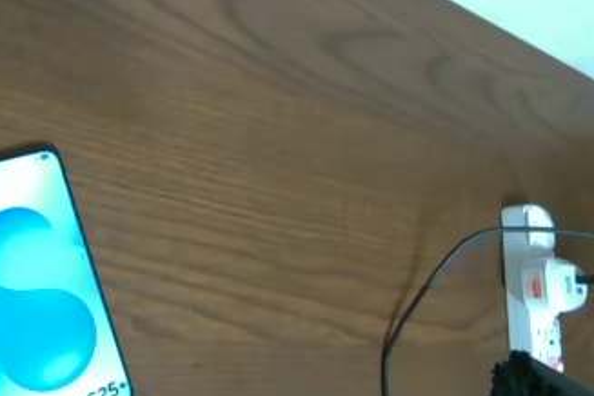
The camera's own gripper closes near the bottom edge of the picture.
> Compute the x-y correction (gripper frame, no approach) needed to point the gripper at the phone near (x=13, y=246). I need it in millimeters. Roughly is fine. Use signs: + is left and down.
[+113, +100]
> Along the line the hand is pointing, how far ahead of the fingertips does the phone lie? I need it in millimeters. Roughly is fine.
200
